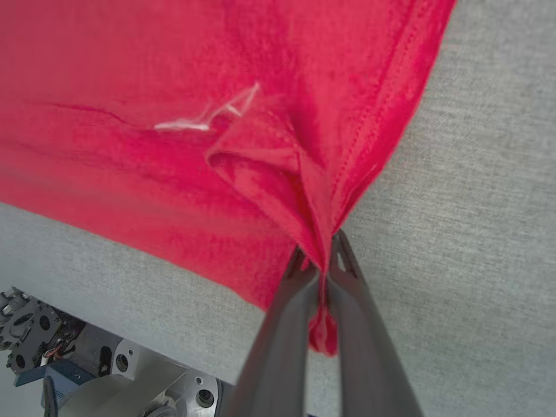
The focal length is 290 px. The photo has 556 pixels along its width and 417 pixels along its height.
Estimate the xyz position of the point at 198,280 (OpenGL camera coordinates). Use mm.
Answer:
(-40, -36, -150)

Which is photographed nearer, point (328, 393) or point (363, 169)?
point (363, 169)

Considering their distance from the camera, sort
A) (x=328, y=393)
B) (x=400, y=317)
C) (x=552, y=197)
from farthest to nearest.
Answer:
(x=328, y=393) → (x=400, y=317) → (x=552, y=197)

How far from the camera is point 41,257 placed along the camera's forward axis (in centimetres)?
19.1

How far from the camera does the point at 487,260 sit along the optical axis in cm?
10.1

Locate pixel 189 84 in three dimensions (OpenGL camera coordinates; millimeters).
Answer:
(-39, 55, -130)

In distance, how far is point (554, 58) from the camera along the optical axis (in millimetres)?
85

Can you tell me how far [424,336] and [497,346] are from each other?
0.029m

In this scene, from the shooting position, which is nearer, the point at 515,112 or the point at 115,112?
the point at 515,112

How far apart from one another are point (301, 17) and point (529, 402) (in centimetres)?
18.3

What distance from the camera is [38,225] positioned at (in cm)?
18.5

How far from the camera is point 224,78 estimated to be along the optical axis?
0.125 m

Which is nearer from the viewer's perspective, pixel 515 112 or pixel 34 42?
pixel 515 112

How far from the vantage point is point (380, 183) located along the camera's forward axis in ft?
0.363

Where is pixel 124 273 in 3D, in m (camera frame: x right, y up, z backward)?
(-0.085, -0.036, -0.168)

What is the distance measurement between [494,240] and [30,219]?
0.248 m

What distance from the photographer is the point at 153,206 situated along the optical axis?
14.7 cm

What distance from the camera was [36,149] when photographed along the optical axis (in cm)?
16.5

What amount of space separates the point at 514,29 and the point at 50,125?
0.214 m

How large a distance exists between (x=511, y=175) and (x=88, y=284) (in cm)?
22.4

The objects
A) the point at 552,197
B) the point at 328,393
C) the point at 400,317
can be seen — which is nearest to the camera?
the point at 552,197

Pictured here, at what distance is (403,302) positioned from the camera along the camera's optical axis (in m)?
0.115
